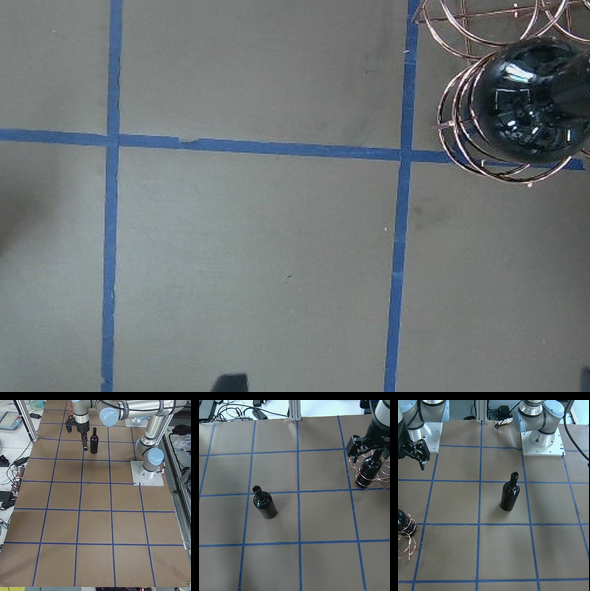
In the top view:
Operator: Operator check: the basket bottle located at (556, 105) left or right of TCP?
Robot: Right
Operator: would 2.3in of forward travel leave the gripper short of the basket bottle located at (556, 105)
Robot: Yes
